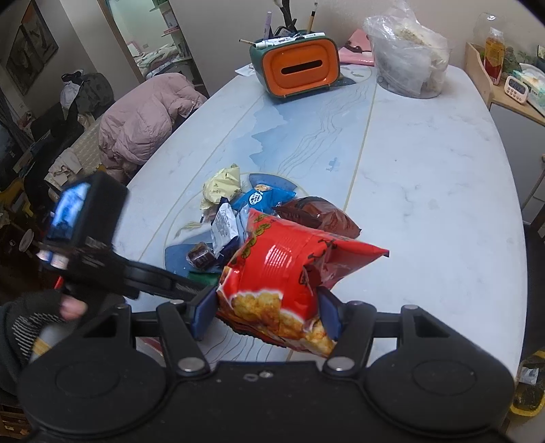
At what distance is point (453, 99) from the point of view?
453 millimetres

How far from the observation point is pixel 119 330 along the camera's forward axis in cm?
6.9

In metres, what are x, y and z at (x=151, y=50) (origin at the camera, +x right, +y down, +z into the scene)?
(-1.862, -2.903, 2.973)

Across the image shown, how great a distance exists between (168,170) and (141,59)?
411.1 cm

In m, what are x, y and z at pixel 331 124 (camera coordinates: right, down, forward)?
(0.131, -0.221, 0.476)

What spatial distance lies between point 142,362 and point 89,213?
14.5 centimetres

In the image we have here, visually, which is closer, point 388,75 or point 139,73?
point 388,75

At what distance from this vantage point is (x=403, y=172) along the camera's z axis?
0.368m

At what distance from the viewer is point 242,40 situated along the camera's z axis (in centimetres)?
49.5

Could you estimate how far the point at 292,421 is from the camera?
4.0cm

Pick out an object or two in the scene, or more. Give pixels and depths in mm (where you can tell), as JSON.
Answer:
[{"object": "pink jacket", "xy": [143, 119], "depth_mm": 926}, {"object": "clear plastic bag", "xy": [408, 55]}, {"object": "red chip bag", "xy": [290, 266], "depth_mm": 115}]

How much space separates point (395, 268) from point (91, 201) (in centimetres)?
32.8

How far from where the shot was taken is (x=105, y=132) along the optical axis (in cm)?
97.8

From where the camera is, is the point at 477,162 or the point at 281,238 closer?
the point at 281,238

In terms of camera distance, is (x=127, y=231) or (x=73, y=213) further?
(x=127, y=231)

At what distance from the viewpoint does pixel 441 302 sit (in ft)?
0.815

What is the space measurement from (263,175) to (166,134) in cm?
75.2

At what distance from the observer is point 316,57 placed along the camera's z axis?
0.479 meters
